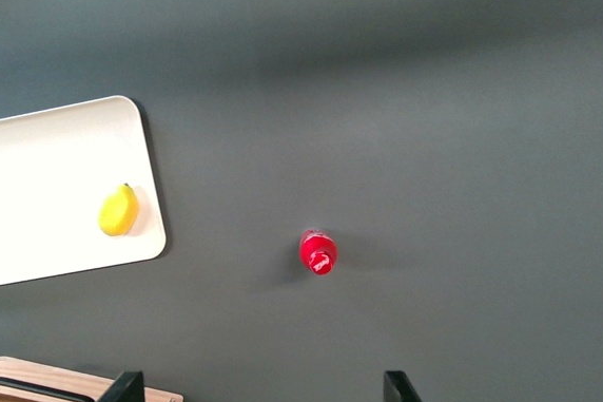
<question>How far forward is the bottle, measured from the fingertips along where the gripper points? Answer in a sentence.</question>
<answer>The remaining forward travel before the fingers are even with the bottle is 393 millimetres.</answer>
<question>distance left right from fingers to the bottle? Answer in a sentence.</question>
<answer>Compared with the fingertips, the bottle sits off to the side by 50 millimetres right.</answer>
